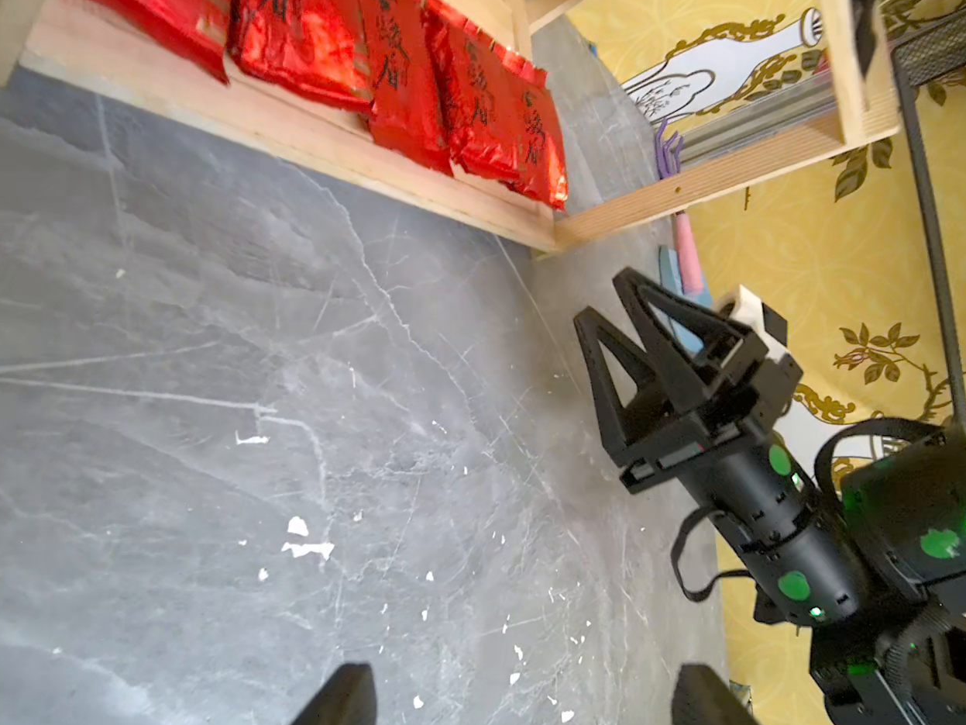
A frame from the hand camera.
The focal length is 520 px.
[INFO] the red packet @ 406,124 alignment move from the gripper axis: Left 2.1 in / up 3.4 in
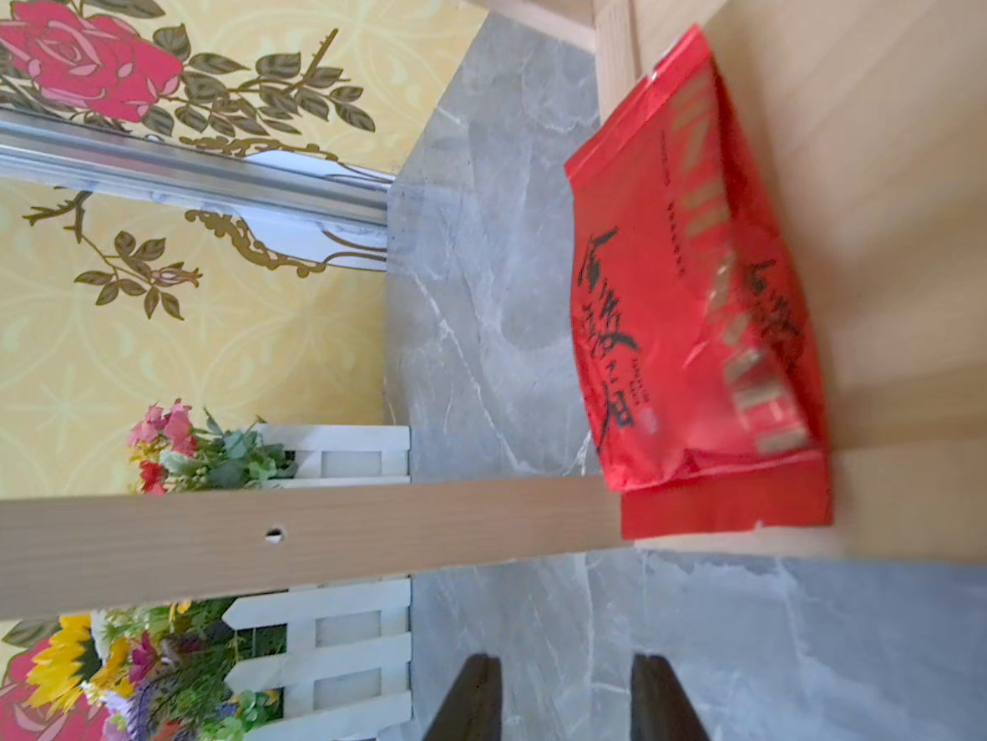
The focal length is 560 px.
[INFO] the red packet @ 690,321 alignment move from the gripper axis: Right 1.1 in / up 1.6 in
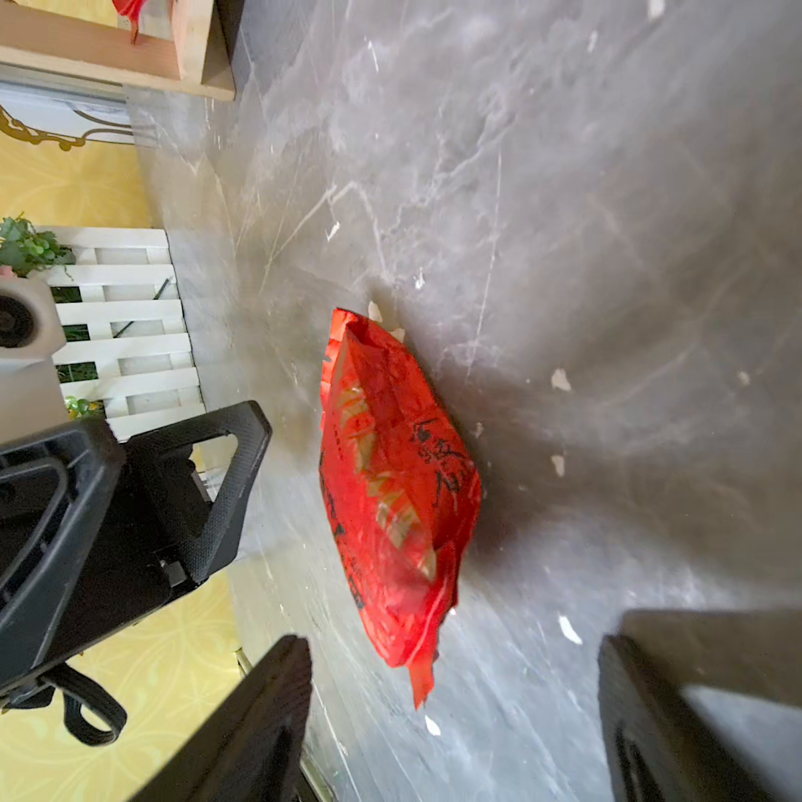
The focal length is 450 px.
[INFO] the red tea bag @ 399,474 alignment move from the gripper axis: Left 0.5 in / up 0.9 in
